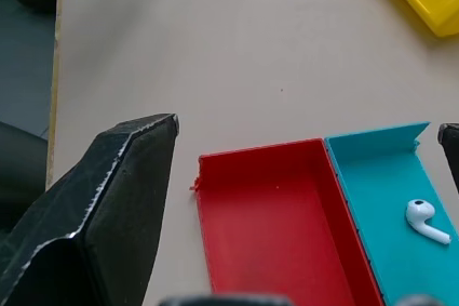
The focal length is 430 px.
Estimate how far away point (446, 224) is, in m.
0.243
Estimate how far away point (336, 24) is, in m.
0.347
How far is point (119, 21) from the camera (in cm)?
31.0
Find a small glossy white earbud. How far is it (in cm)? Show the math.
Pixel: (420, 211)
Opposite edges: (413, 200), (435, 240)
Apparent size = sqrt((435 - 413)^2 + (240 - 200)^2) = 46 px
Real size: about 2.4 cm
Depth = focal length * real size / apparent size = 430 * 2.4 / 46 = 22.4 cm
